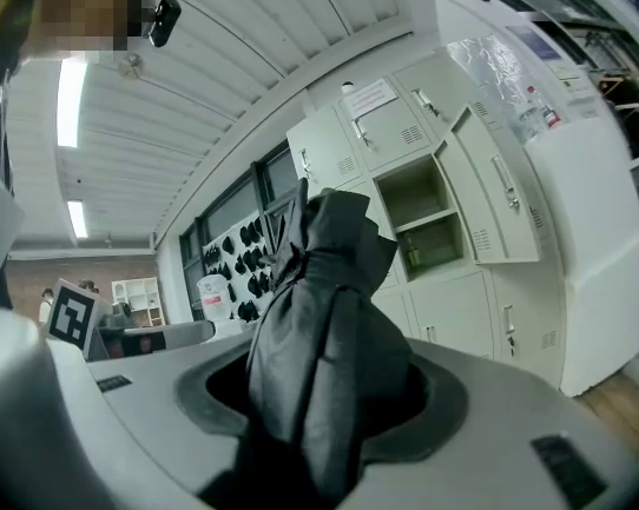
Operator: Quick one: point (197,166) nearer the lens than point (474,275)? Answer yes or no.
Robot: no
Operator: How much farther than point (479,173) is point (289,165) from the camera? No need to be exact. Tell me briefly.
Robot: Subtracting the depth of point (479,173) from that of point (289,165) gives 5 ft.
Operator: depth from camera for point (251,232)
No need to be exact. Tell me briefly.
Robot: The depth of point (251,232) is 7 ft.
